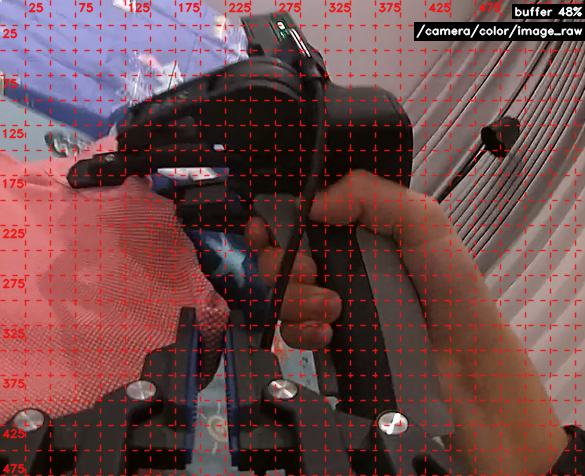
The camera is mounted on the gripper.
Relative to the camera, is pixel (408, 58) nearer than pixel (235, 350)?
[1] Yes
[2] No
[2]
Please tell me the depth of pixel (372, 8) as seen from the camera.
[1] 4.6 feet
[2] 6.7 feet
[1]
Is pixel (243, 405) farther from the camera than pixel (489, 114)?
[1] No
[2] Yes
[1]
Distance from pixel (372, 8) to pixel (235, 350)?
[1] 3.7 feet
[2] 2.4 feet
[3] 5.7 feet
[3]
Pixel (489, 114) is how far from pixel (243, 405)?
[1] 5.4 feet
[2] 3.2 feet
[1]
